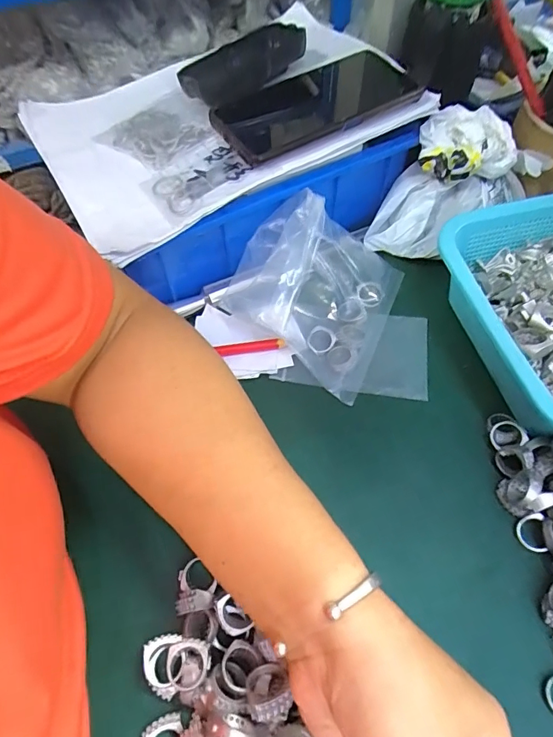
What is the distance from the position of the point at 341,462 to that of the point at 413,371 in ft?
0.31

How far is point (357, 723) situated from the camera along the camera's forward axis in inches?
6.17

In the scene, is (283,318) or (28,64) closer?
(283,318)

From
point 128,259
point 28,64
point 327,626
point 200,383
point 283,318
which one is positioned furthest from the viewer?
point 28,64

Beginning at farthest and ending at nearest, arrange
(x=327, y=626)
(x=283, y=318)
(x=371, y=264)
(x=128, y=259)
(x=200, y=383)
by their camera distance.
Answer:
1. (x=371, y=264)
2. (x=283, y=318)
3. (x=128, y=259)
4. (x=200, y=383)
5. (x=327, y=626)

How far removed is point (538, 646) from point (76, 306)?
30.9 centimetres

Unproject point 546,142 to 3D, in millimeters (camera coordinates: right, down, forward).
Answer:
(224, -187, 361)

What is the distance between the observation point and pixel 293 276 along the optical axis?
311mm

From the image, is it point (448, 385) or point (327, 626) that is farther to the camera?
point (448, 385)

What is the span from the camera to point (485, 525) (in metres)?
0.29

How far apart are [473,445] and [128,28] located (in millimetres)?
2069

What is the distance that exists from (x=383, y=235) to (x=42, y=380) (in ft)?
1.03

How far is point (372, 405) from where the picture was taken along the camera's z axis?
33.6 centimetres

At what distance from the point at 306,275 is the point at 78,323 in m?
0.18

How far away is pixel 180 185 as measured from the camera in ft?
1.04

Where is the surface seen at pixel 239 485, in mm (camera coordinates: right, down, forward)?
(-17, 54, 200)

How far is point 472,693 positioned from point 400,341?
0.25 metres

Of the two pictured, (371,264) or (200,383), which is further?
(371,264)

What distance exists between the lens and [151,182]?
0.32m

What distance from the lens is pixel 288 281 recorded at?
12.28 inches

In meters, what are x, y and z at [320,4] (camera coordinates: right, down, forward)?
(0.149, -1.246, 1.488)

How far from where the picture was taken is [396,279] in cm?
39.3

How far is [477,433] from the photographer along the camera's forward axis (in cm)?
32.1
